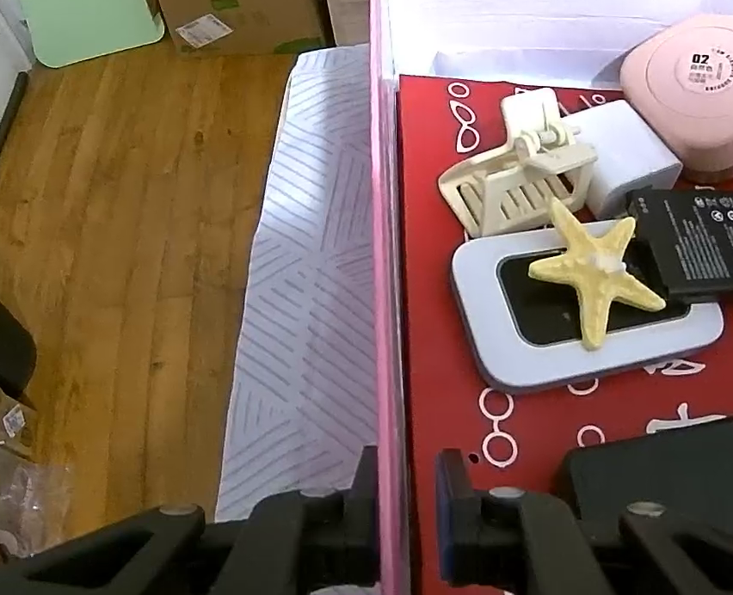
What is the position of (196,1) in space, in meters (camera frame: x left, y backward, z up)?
(0.358, -1.208, 0.614)

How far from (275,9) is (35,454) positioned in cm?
95.9

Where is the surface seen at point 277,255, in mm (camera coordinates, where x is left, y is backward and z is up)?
(34, -246, 16)

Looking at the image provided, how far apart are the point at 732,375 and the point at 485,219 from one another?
105 millimetres

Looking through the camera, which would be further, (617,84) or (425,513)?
(617,84)

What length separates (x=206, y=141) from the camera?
123.7 centimetres

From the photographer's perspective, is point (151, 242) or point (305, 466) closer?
point (305, 466)

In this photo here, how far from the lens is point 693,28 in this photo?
0.24 m

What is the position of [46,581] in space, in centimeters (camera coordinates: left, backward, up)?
(4.1, -6.9, -3.6)

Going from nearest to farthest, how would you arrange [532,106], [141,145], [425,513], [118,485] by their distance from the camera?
[425,513] < [532,106] < [118,485] < [141,145]

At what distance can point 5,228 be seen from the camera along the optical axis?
3.988 feet

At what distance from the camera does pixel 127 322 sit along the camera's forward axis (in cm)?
106.7

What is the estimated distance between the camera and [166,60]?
4.534 feet

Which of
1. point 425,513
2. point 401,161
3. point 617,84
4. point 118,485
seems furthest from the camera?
point 118,485

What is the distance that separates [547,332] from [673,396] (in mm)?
50

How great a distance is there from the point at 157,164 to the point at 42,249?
0.945 ft

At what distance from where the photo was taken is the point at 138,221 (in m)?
1.17

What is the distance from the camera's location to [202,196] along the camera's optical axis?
1.17 meters

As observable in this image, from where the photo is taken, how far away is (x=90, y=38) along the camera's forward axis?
1.39 metres

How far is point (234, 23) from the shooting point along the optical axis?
1.26 m

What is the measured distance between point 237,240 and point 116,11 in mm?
716

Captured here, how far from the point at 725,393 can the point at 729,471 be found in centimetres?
3.4

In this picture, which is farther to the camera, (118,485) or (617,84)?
(118,485)
